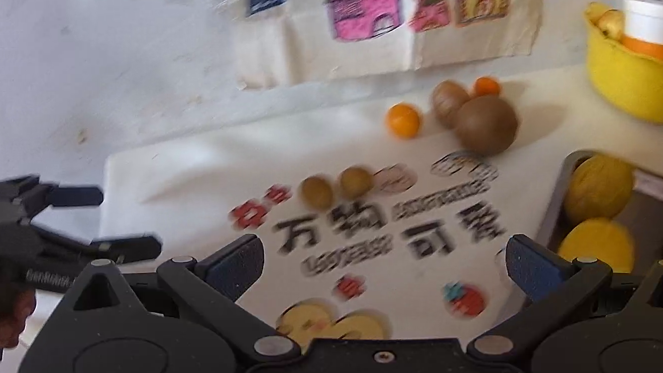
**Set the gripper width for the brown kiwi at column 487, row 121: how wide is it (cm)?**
The span of the brown kiwi at column 487, row 121 from edge to edge is 5.9 centimetres.

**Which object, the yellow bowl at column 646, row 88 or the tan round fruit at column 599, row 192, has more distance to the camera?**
Of the yellow bowl at column 646, row 88 and the tan round fruit at column 599, row 192, the more remote from the camera is the yellow bowl.

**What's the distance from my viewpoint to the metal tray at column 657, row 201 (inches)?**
The distance between the lens and the metal tray at column 657, row 201 is 11.7 inches.

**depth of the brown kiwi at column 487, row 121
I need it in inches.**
Looking through the camera, the brown kiwi at column 487, row 121 is about 13.0 inches away.

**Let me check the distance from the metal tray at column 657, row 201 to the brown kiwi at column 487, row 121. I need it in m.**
Between the metal tray at column 657, row 201 and the brown kiwi at column 487, row 121, the distance is 0.196 metres.

